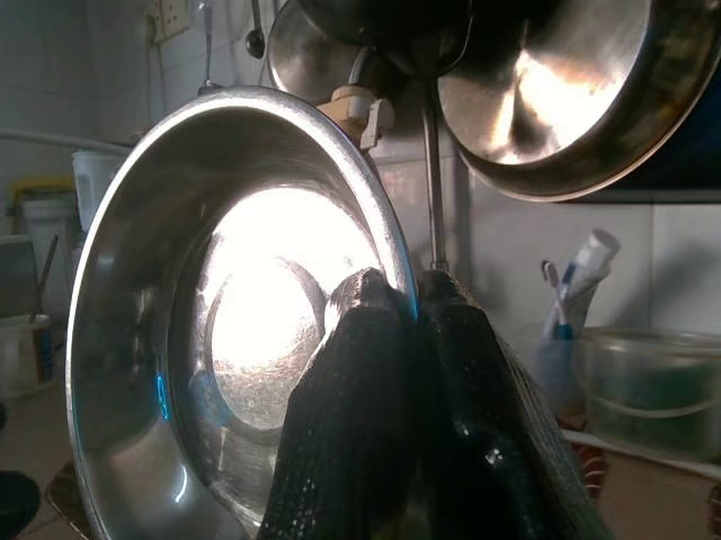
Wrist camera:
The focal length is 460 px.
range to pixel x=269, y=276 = 16.4 cm.
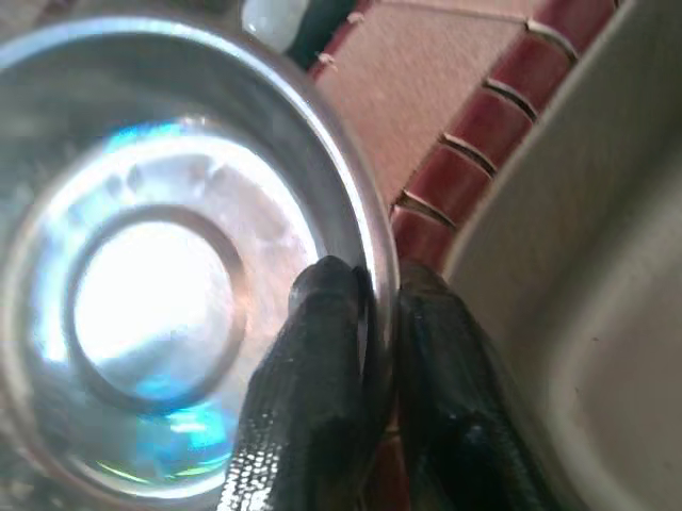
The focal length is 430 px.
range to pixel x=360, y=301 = 8.4 cm.
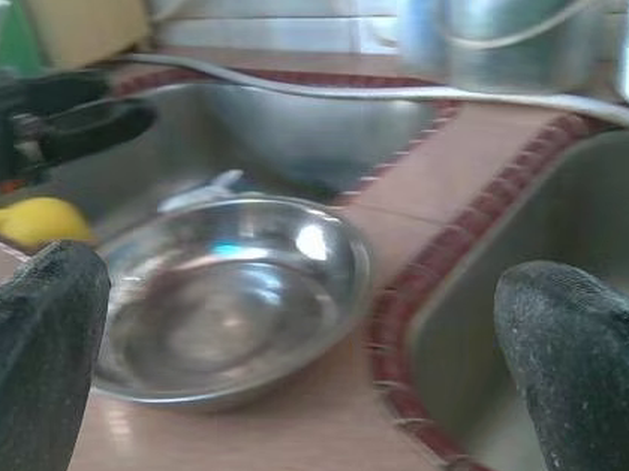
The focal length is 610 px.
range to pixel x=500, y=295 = 10.1 cm.
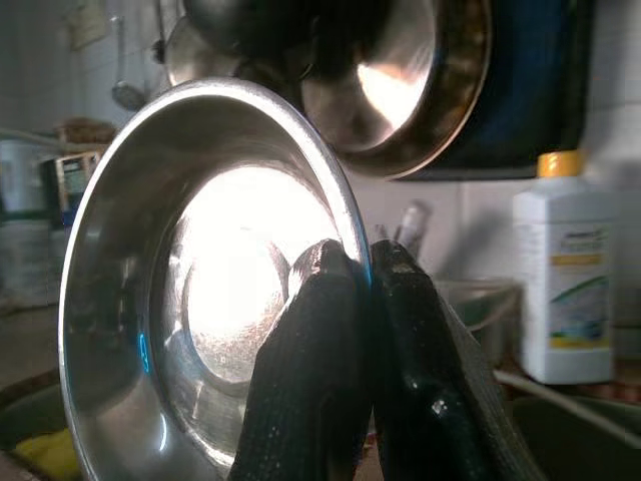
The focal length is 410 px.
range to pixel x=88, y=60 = 90.7 cm.
